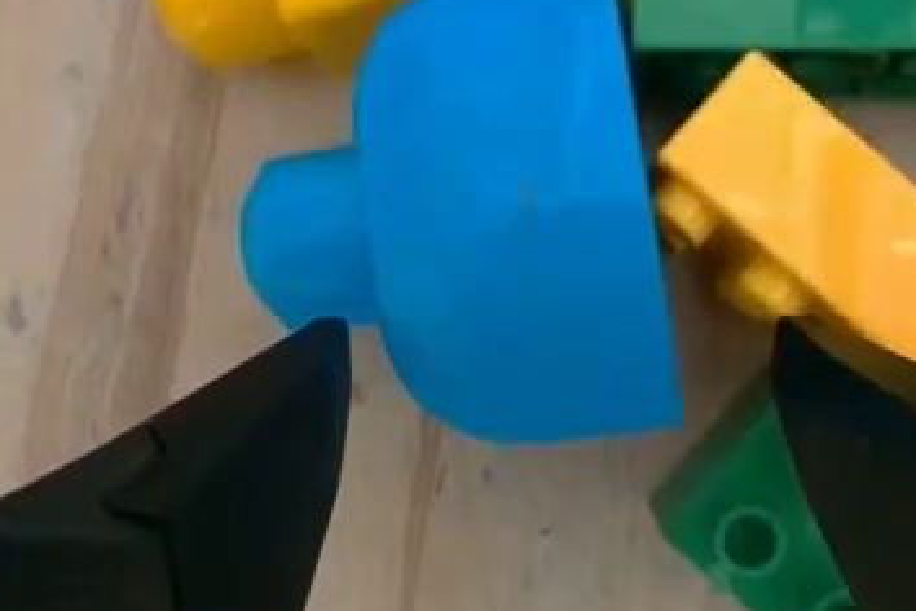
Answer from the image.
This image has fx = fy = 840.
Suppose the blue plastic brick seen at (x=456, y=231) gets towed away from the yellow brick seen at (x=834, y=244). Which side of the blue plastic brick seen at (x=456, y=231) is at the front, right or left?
Left
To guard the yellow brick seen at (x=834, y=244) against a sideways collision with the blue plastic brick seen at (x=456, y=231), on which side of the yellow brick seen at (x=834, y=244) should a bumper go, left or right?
Left
